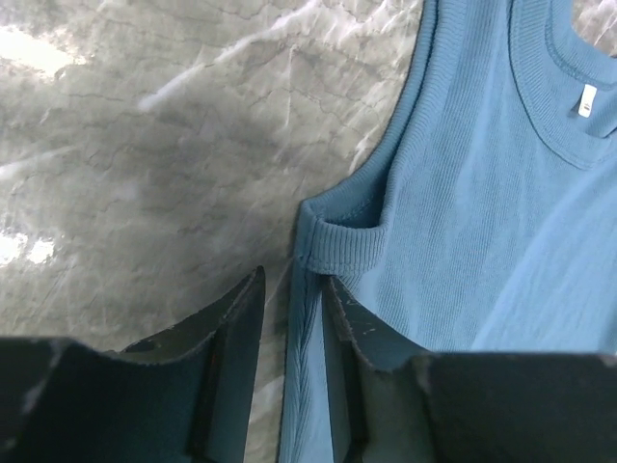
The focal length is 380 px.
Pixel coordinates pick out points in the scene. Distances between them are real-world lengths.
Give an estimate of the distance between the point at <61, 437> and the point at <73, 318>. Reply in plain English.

Roughly 10.7 cm in a straight line.

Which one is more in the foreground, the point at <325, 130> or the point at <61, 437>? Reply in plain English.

The point at <61, 437> is the nearer one.

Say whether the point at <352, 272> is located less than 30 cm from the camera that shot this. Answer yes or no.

yes

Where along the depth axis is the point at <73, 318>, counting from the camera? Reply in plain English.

12.4 cm from the camera.

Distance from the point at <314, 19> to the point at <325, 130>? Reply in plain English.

About 3.9 cm, straight-line.

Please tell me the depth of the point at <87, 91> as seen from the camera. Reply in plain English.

The camera is 10.8 cm from the point at <87, 91>.

